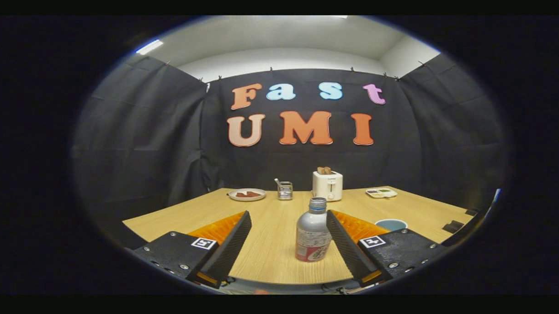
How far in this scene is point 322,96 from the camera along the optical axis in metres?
0.89

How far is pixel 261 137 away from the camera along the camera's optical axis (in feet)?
3.13

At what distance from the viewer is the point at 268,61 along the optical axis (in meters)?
1.02

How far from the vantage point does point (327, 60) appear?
3.150 ft

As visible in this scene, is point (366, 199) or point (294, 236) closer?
point (294, 236)

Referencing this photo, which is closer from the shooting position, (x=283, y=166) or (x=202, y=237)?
(x=202, y=237)

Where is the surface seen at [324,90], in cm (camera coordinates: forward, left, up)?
(88.3, -30.0, 51.9)

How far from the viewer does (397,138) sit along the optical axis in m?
0.77

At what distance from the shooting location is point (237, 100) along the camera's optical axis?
996mm

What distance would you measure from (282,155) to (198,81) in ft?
3.24

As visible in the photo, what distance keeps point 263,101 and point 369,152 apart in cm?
79.8

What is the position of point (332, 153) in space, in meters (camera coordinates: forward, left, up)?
(0.870, -0.321, 0.029)

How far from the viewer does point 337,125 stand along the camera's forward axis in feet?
2.84

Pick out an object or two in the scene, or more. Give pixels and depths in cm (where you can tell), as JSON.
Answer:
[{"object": "plate", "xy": [247, 194]}, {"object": "cup", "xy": [391, 224]}, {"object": "small metal holder", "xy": [284, 190], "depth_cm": 70.3}, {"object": "bottle", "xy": [313, 231], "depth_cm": 21.2}, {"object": "white toaster", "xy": [327, 185], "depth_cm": 62.0}, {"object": "light wooden desk", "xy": [271, 246], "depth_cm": 29.7}]

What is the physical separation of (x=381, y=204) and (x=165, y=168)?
1.22 meters

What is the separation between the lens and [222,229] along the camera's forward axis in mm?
98

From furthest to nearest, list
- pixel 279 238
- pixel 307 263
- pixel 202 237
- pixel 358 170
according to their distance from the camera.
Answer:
pixel 358 170 > pixel 279 238 > pixel 307 263 > pixel 202 237

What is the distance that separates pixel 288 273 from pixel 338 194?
491 millimetres
